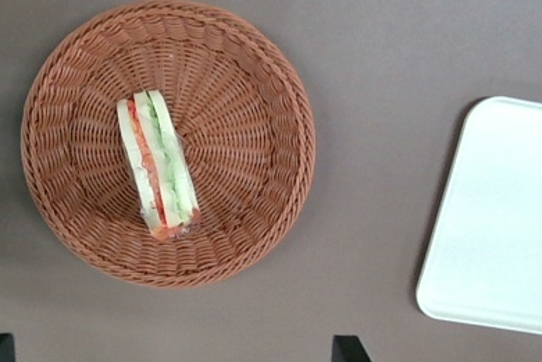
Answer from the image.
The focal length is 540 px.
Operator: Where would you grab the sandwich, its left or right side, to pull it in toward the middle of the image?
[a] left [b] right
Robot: [b] right
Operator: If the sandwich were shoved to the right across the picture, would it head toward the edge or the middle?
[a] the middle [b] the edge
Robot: [a] the middle
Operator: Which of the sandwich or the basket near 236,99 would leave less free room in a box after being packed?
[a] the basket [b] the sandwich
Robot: [a] the basket
